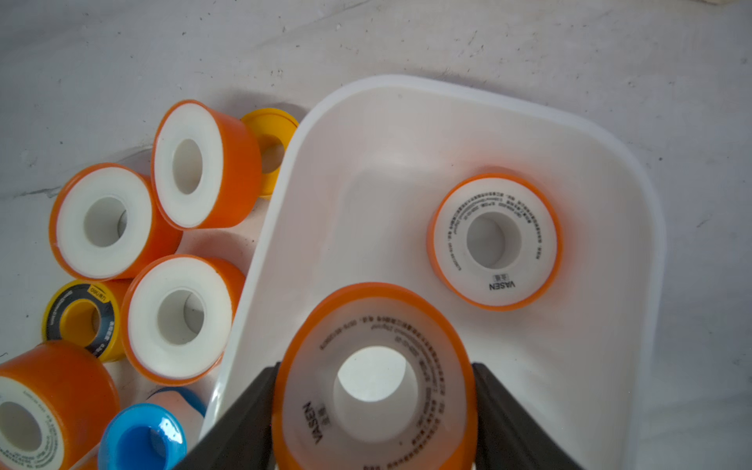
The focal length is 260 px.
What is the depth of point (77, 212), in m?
0.173
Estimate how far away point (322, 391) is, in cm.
8.7
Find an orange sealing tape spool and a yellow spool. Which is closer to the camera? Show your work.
Orange sealing tape spool: at (335, 428), depth ~ 8.8 cm
Yellow spool: at (82, 312), depth ~ 17.6 cm
Depths: 8.8 < 17.6
Closer: orange sealing tape spool
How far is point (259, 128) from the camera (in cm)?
17.8
